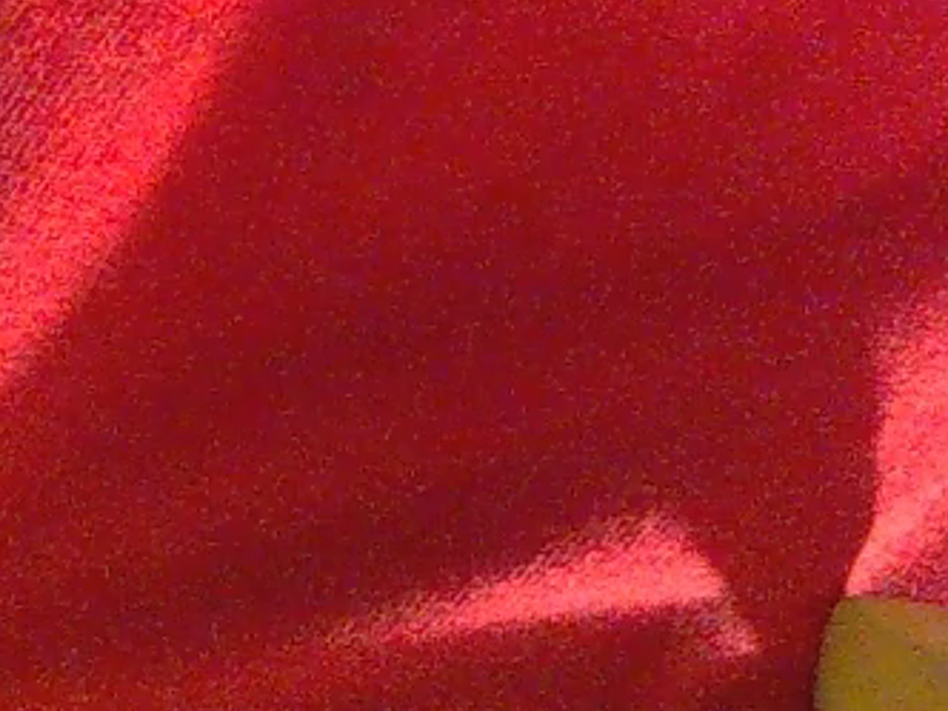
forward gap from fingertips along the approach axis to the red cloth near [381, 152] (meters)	0.017
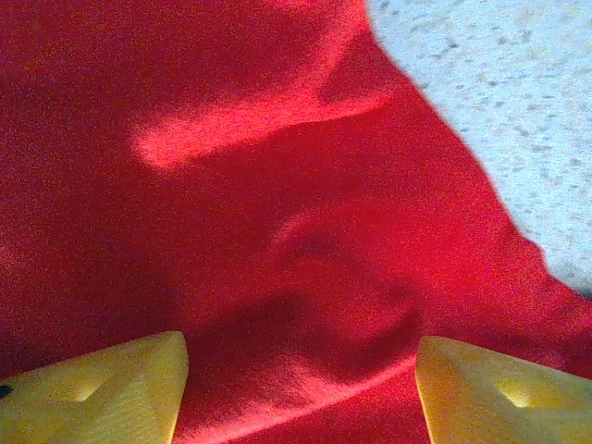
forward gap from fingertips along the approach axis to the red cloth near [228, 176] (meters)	0.020
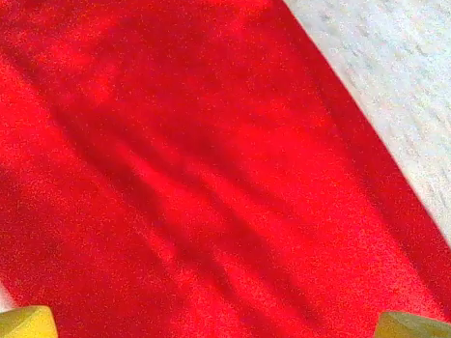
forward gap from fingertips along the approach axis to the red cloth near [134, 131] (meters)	0.123
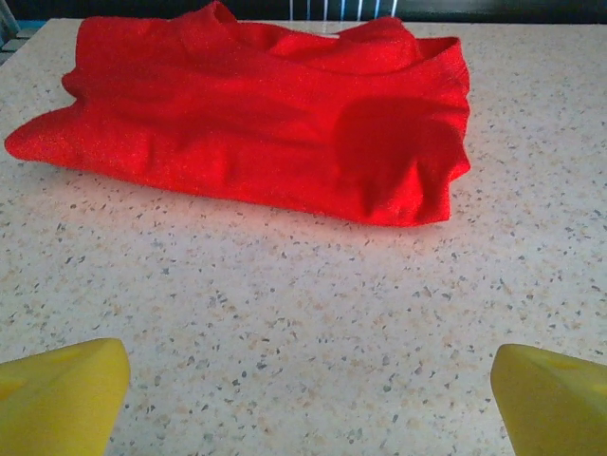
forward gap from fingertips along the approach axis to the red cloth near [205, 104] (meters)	0.154
